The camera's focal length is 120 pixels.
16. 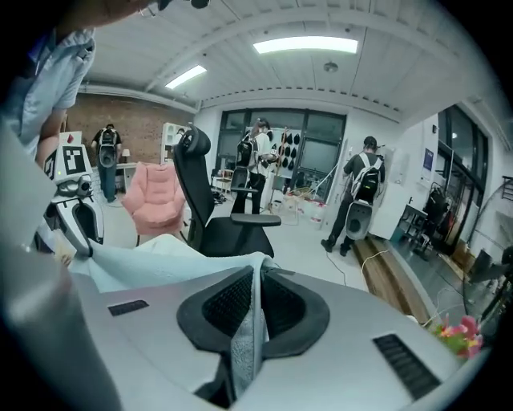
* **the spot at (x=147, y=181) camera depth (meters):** 1.1
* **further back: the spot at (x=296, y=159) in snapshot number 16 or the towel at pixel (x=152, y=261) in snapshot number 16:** spot at (x=296, y=159) in snapshot number 16
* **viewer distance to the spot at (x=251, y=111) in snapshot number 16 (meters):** 3.0
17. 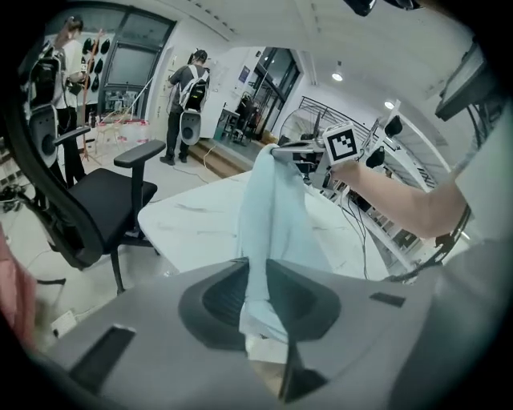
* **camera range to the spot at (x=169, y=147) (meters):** 1.5
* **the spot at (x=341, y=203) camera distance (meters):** 1.2
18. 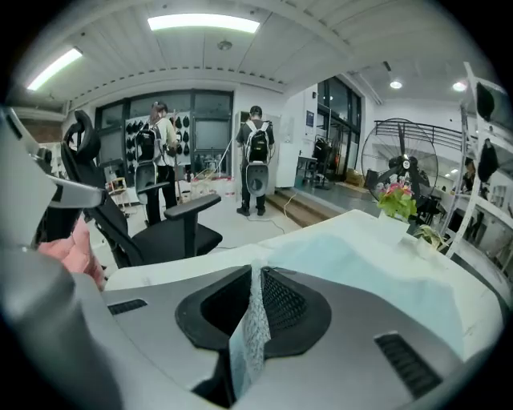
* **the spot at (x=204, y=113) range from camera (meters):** 2.2
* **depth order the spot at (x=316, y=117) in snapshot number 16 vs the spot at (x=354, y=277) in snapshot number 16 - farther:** spot at (x=316, y=117) in snapshot number 16
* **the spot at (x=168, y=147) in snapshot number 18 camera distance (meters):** 1.1
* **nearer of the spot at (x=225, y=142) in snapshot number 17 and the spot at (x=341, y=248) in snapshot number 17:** spot at (x=341, y=248) in snapshot number 17
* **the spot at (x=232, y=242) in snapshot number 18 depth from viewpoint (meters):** 1.3
